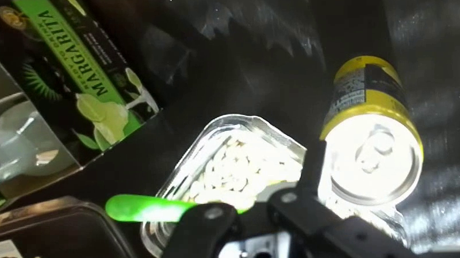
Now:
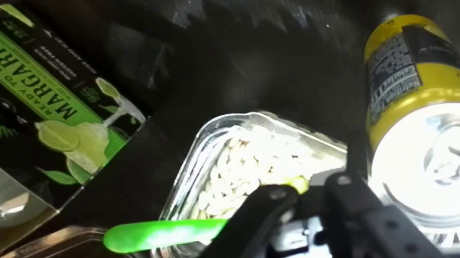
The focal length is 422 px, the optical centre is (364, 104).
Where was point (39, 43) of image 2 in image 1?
[88, 30]
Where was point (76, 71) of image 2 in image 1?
[111, 58]
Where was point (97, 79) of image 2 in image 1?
[126, 68]
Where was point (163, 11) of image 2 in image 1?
[194, 22]
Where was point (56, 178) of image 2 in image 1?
[84, 141]
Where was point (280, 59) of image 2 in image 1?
[284, 78]
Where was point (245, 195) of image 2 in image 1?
[231, 189]
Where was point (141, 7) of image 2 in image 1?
[177, 17]
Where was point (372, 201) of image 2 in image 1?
on the gripper
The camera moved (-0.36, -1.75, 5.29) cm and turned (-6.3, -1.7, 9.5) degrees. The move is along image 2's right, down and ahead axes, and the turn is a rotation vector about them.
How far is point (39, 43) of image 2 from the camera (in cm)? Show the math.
Same point in image 1: (88, 30)
Lens distortion: small
Without the rotation = (88, 30) rotated by (6.3, 1.7, -9.5) degrees = (88, 29)
Parallax in x = 88 - 39 = 49 px
Pixels from centre = 88 - 364 = -276 px
Depth = (focal length · move right - pixels from centre · move ahead) / parallax = (422 · (-0.36) - (-276) · 5.29) / 49 = (-151.92 - (-1460.04)) / 49 = 1308.12 / 49 = 26.7 cm
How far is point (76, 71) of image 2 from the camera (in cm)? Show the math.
Same point in image 1: (111, 58)
Lens distortion: small
Without the rotation = (111, 58) rotated by (6.3, 1.7, -9.5) degrees = (117, 53)
Parallax in x = 117 - 76 = 41 px
Pixels from centre = 117 - 364 = -247 px
Depth = (focal length · move right - pixels from centre · move ahead) / parallax = (422 · (-0.36) - (-247) · 5.29) / 41 = (-151.92 - (-1306.63)) / 41 = 1154.71 / 41 = 28.2 cm
